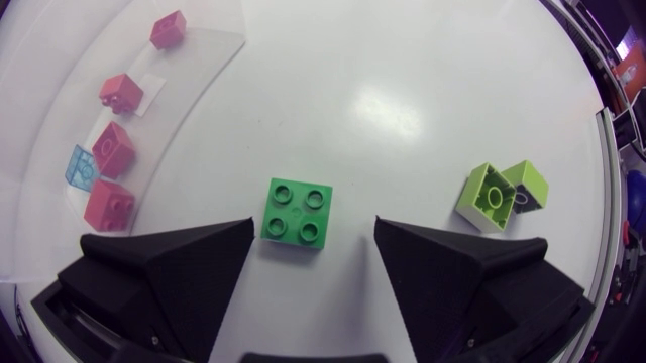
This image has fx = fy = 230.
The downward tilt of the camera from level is 77 deg.
